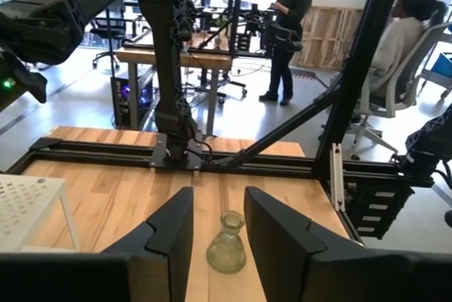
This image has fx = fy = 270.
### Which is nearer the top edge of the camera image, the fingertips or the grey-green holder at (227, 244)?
the fingertips

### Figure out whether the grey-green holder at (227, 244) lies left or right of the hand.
right

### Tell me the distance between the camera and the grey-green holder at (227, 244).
0.466 m

